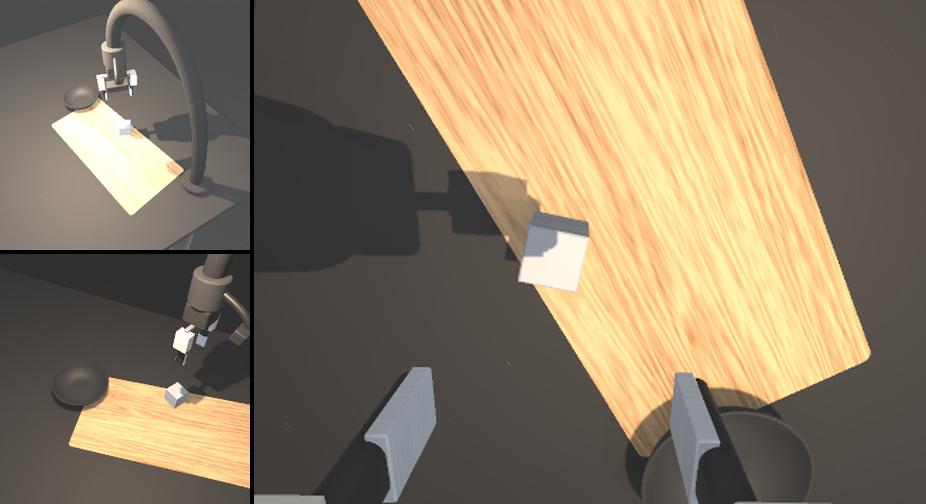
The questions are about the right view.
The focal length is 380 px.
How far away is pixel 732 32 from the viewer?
0.877ft

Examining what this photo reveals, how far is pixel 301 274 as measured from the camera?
0.32 meters

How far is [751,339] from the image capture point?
0.35 meters

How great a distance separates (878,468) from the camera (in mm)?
413

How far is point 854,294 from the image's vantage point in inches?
13.55

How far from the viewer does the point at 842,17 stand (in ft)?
0.88

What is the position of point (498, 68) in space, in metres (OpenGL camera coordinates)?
(-0.067, 0.135, -0.272)

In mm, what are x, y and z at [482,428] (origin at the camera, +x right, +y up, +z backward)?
(-103, -167, -382)

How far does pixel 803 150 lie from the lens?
0.30m

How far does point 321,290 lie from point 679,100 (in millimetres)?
333

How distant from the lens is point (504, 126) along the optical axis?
286mm

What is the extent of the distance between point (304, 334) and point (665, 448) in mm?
344

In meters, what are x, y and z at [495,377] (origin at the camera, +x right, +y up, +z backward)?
(-0.086, -0.114, -0.363)

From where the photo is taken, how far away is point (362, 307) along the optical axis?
33.5 centimetres

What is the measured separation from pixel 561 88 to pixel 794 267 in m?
0.25
